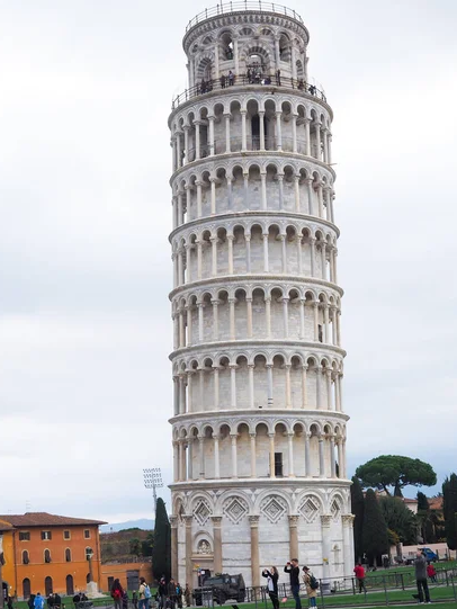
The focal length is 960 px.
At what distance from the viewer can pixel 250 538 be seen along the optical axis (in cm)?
5802

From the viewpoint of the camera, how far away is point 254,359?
60151 millimetres

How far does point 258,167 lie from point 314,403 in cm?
1587

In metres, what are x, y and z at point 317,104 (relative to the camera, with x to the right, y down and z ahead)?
(6.18, -13.84, 66.14)

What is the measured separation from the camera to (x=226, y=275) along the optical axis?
6136 centimetres

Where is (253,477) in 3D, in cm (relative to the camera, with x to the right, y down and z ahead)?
(155, 1062, 5848)

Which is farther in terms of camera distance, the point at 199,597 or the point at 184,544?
the point at 184,544

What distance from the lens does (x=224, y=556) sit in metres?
58.5

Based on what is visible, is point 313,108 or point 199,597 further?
point 313,108

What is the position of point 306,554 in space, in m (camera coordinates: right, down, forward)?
(4.79, 15.31, 58.44)

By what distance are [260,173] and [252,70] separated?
27.8 ft

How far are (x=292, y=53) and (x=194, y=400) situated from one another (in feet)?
83.6

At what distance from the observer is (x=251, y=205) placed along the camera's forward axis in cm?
6268

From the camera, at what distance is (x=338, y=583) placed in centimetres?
5511

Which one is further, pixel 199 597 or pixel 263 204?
pixel 263 204

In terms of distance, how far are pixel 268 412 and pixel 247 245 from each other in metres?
10.9

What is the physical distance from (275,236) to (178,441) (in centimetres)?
1485

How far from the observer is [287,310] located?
61251 millimetres

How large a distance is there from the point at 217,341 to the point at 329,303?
26.8 feet

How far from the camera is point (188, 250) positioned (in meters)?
64.0

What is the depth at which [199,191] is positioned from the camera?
210 ft
